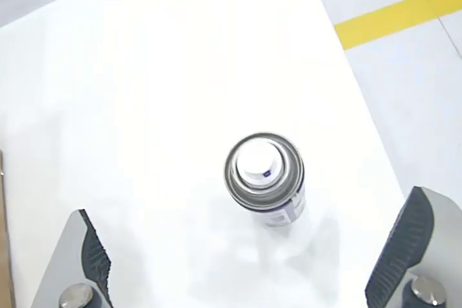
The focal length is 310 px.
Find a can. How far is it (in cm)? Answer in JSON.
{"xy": [264, 166], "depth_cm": 15.2}
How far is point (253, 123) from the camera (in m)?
0.279
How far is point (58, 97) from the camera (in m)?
0.325
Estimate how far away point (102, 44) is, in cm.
32.6
